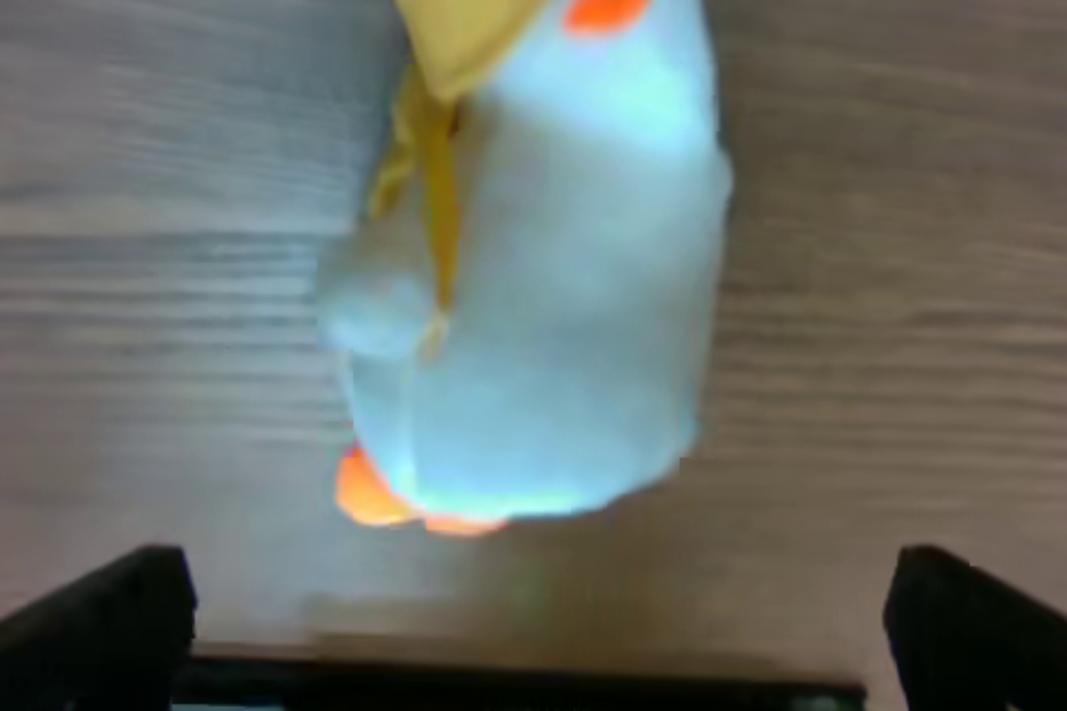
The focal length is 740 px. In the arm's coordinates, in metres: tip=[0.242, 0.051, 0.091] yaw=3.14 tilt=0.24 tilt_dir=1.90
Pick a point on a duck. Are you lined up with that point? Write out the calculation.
Duck: at (522, 275)
Spot straight below the gripper: (508, 355)
Gap right in the image ≈ 0.003 m
Gap up in the image ≈ 0.014 m
Image right, in the arm's axes = (cos(yaw), sin(yaw)) = (cos(3.14), sin(3.14)) = (-1.000, 0.002)
Image up, in the arm's axes = (-sin(yaw), cos(yaw)) = (-0.002, -1.000)
Move = gap right × image right + gap up × image up = 0.003 × (-1.000, 0.002) + 0.014 × (-0.002, -1.000) = (-0.003, -0.014) m
New position = tip + move = (0.242, 0.051) + (-0.003, -0.014) = (0.239, 0.037) m
Distance to move = √((-0.003)² + (-0.014)²) = 0.014 m
Lined up (within 0.02 m)? 0.014 < 0.02, so yes
